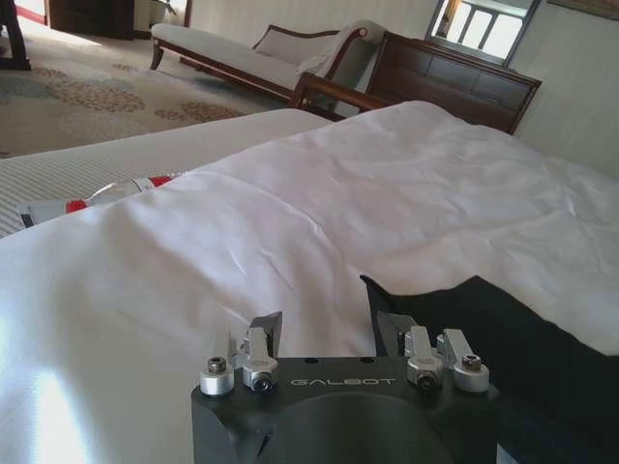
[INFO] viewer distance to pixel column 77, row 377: 6.0 in
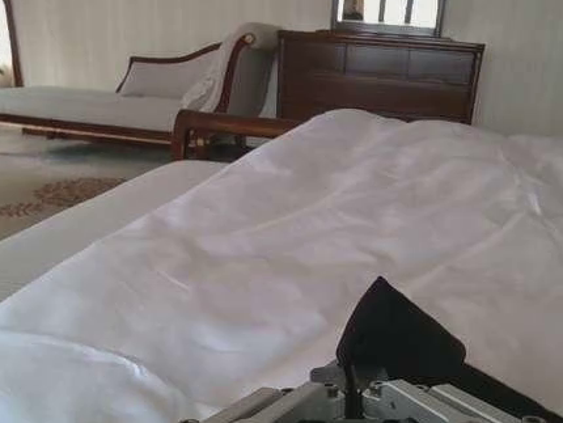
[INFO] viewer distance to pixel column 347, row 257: 20.2 in
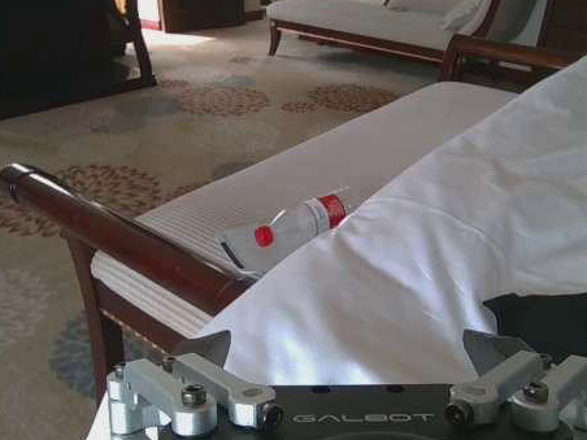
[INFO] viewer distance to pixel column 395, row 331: 15.8 in
